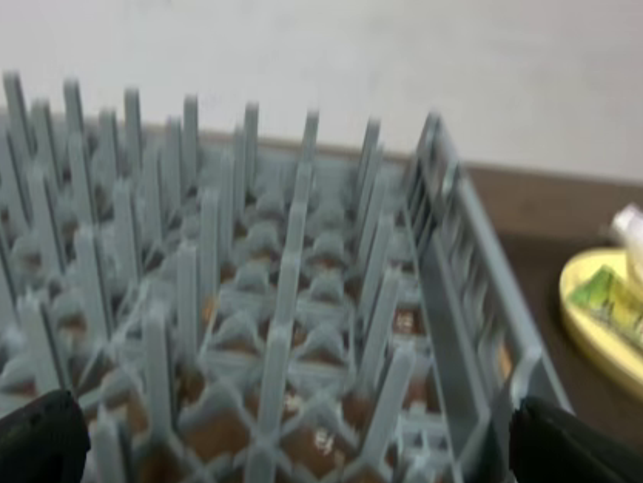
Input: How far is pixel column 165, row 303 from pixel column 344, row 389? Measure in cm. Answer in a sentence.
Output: As the crow flies, pixel column 165, row 303 to pixel column 344, row 389 is 13.0 cm.
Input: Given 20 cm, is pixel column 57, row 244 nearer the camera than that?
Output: no
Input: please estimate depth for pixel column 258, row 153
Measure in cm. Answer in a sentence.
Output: In camera coordinates, pixel column 258, row 153 has a depth of 50.2 cm.
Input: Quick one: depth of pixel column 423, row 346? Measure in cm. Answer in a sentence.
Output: The distance from the camera to pixel column 423, row 346 is 33.2 cm.
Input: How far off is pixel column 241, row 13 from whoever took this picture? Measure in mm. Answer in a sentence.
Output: From the viewpoint of this photo, pixel column 241, row 13 is 534 mm away.
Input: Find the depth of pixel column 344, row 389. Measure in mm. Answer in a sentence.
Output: Looking through the camera, pixel column 344, row 389 is about 293 mm away.
